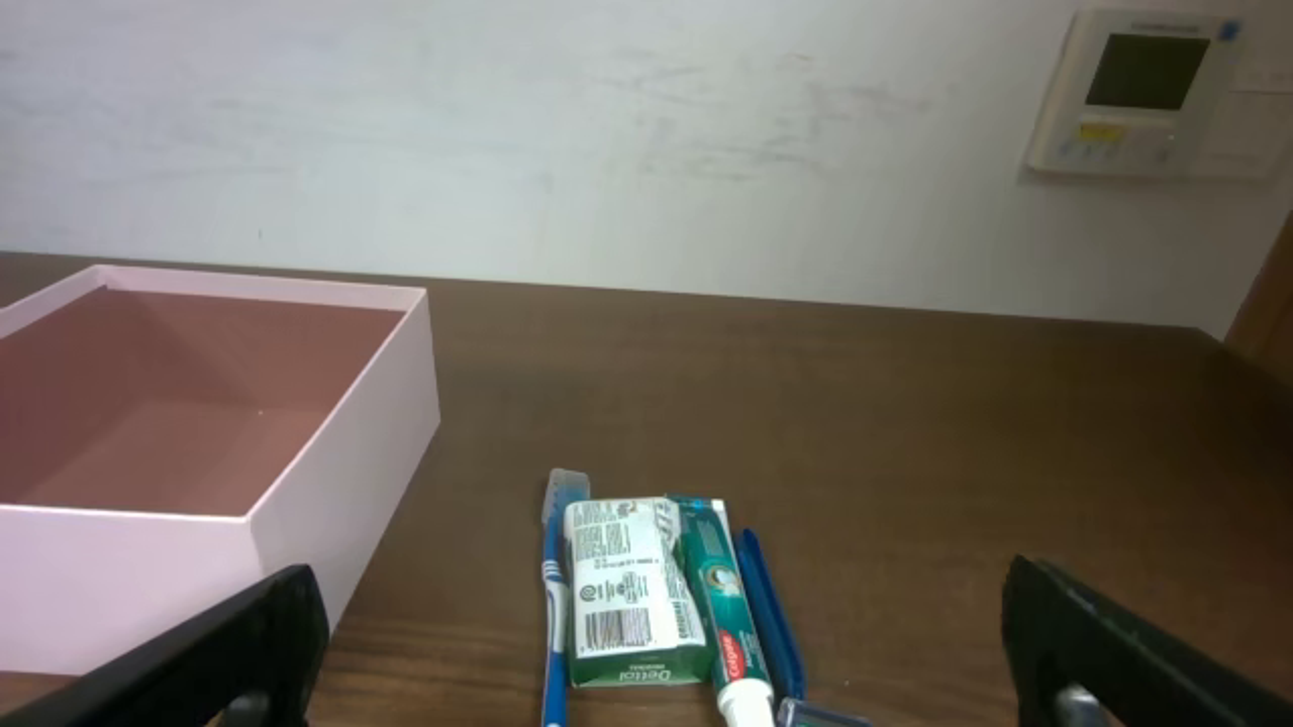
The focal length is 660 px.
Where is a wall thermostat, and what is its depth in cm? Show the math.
Position in the image: (1146, 91)
Endpoints: (1051, 87), (1220, 101)
Size in pixels = sqrt((1220 - 1051)^2 + (101 - 87)^2) = 170 px
Real size ≈ 14.5 cm
Distance from the camera = focal length * real size / size in pixels = 660 * 14.5 / 170 = 56.3 cm
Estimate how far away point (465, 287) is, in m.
0.611
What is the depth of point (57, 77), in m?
0.536
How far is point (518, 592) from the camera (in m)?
0.305
